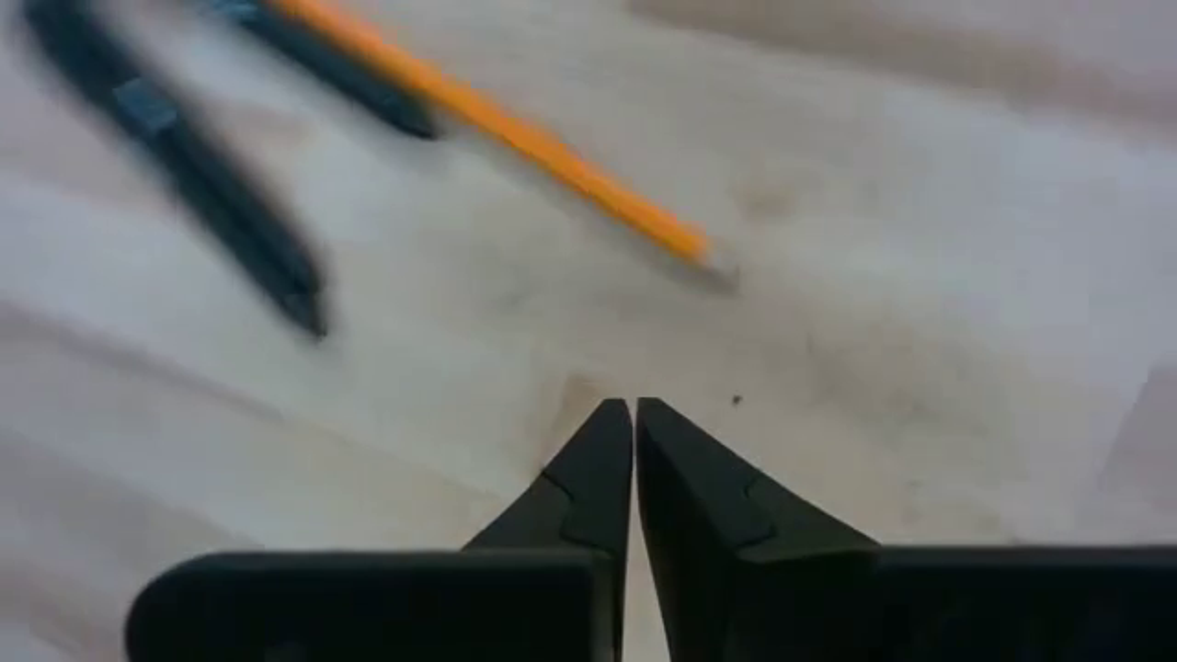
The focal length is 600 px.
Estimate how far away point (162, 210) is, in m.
0.185
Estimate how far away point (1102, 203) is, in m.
0.126
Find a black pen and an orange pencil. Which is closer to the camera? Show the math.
Black pen: pixel (96, 65), depth: about 18.2 cm
Orange pencil: pixel (341, 28), depth: about 16.0 cm
Comparison: 16.0 < 18.2
Answer: orange pencil
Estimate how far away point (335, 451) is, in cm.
18.0
